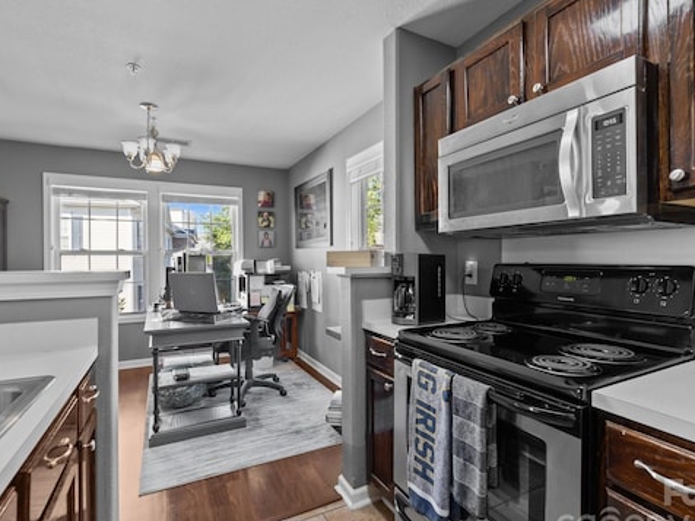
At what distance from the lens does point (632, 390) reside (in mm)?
1009

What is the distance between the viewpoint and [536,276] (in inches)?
73.1

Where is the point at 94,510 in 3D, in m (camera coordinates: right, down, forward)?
(-0.92, 0.90, 1.46)

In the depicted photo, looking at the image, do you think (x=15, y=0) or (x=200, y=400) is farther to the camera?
(x=200, y=400)

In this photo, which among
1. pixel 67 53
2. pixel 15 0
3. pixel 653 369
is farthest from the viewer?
pixel 67 53

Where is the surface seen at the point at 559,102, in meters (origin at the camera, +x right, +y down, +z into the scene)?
(0.74, -0.55, 1.37)

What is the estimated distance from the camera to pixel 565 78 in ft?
4.74

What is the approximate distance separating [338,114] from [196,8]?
168 cm

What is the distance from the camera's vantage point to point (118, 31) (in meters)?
2.18

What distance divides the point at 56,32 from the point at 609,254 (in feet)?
9.93

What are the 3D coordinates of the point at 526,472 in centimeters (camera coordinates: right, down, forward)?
(54, 64, 121)

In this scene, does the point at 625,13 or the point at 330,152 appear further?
the point at 330,152

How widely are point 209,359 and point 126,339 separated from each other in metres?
1.46

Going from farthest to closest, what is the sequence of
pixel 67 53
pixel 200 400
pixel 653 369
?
pixel 200 400 > pixel 67 53 > pixel 653 369

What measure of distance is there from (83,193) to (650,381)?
5.22m

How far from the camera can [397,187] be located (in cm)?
223

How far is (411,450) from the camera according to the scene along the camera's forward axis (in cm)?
154

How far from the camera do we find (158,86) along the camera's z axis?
2.89 m

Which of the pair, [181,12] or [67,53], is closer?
[181,12]

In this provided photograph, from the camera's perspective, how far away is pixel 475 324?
1.94 m

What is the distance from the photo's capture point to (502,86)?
1.70m

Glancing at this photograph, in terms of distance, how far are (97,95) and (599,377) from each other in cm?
359

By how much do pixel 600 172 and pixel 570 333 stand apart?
2.40ft
